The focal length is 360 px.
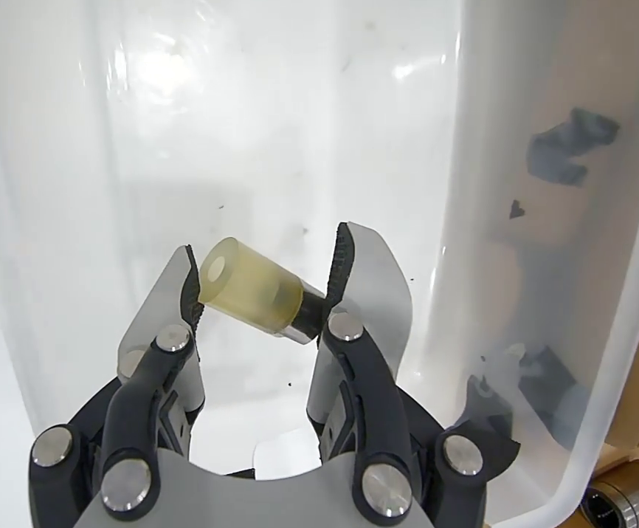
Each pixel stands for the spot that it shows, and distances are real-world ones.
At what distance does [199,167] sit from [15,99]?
3.13 inches

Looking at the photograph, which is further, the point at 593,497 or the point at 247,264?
the point at 593,497

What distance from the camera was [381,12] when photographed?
0.16 m

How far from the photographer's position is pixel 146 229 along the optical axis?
0.527 feet

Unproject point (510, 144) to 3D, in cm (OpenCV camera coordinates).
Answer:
(7.9, -5.0, 15.9)

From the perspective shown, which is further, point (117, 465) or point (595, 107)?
point (595, 107)

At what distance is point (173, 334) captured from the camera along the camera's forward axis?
3.39 inches

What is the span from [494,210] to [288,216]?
0.315ft

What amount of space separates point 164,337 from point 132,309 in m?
0.10

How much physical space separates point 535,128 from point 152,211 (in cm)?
16.8

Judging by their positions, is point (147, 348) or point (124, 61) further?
point (124, 61)

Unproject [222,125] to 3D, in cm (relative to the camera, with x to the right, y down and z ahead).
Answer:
(-4.7, -6.2, 15.7)

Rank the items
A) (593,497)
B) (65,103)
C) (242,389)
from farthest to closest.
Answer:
1. (593,497)
2. (242,389)
3. (65,103)

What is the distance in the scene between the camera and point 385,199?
194mm

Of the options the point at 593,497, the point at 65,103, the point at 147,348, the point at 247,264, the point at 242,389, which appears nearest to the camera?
the point at 147,348

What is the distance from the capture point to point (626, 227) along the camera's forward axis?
12.1cm

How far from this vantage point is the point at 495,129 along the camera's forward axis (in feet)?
0.54

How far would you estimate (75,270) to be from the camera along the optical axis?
6.17 inches

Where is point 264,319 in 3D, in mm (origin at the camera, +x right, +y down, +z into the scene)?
(-20, 19, 115)

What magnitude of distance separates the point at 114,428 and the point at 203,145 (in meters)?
0.13

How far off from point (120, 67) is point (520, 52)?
0.17 meters

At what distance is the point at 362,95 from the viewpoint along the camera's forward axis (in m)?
0.17

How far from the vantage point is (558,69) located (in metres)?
0.14
